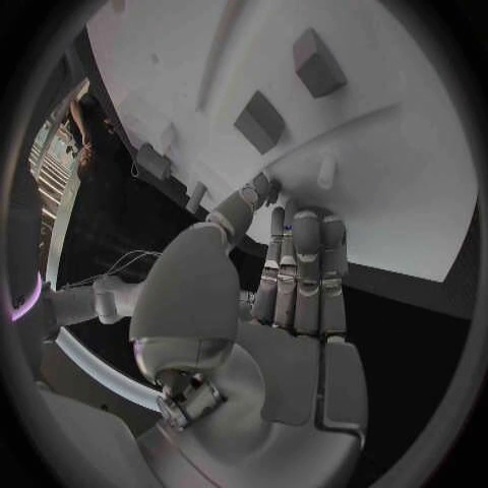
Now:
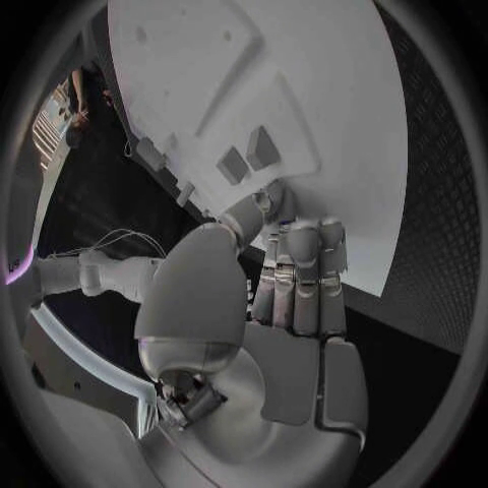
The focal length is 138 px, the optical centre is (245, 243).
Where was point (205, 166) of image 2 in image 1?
[217, 154]
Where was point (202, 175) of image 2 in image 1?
[214, 169]
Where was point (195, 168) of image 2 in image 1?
[204, 163]
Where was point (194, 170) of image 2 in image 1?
[203, 166]
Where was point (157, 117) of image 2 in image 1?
[150, 110]
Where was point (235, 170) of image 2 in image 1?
[265, 129]
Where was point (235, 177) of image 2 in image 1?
[267, 139]
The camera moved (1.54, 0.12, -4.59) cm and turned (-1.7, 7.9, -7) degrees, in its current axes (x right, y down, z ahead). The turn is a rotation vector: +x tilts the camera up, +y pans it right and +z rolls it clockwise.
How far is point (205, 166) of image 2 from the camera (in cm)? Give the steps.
Match in image 1: (217, 154)
Lens distortion: too large to triangulate
Depth ≈ 16.8 cm
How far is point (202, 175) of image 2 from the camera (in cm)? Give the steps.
Match in image 1: (214, 169)
Lens distortion: too large to triangulate
Depth ≈ 19.4 cm
